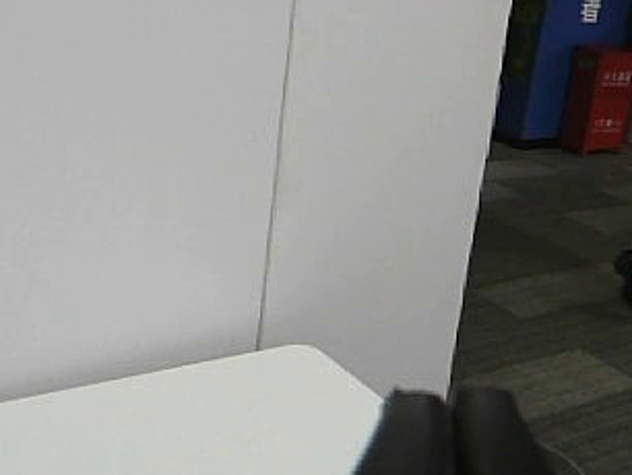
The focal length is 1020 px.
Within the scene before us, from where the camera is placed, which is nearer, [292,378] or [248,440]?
[248,440]

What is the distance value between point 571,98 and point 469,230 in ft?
13.379

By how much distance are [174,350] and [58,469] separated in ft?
0.902

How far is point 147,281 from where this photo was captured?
4.018 ft

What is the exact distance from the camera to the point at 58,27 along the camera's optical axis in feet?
3.453

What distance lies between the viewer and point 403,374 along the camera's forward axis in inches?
62.17

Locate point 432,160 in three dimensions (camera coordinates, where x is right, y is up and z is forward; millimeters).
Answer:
(168, 112, 1465)

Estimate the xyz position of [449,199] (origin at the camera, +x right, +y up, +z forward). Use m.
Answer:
(0.200, 0.057, 1.521)

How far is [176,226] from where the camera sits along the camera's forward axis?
122.1cm

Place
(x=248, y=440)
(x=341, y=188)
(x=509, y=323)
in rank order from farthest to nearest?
(x=509, y=323) > (x=341, y=188) > (x=248, y=440)

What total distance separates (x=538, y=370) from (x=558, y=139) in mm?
2821

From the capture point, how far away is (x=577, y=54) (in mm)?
5338

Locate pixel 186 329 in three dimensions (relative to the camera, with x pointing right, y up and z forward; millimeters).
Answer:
(-155, -112, 1283)

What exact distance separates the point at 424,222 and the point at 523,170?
3.654m

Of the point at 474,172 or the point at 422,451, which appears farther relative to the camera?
the point at 474,172

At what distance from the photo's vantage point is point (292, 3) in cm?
120.7

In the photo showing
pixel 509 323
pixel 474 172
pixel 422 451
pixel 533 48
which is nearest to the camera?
pixel 422 451

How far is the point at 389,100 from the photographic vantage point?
1366mm

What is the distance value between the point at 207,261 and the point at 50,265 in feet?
0.637

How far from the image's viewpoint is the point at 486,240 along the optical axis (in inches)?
157.47

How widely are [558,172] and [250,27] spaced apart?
13.383ft

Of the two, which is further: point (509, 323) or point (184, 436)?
point (509, 323)

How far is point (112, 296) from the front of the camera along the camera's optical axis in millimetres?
1202
